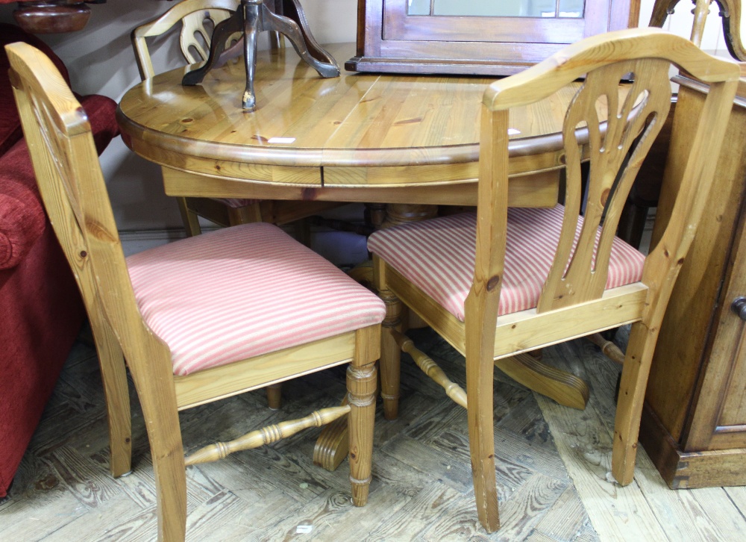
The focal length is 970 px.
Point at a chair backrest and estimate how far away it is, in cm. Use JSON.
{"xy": [80, 201], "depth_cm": 151.2}
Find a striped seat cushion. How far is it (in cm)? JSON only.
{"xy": [455, 257], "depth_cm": 199.5}
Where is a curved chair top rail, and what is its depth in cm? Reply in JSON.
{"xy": [601, 57], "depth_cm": 155.0}
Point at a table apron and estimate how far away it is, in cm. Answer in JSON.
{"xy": [362, 193], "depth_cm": 181.1}
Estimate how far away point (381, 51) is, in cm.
234.3
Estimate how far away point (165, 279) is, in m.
1.92
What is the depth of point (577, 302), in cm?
191.1
